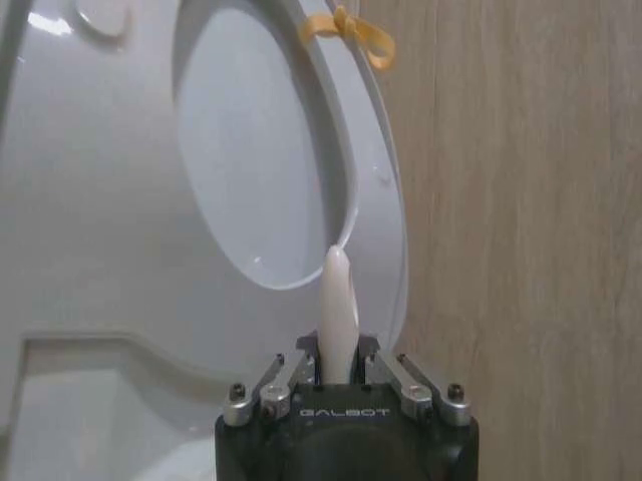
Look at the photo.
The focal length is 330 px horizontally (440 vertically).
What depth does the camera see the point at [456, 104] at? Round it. About 71 cm.
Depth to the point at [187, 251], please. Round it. About 23 cm.
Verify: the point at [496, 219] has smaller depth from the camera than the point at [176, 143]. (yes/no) No.
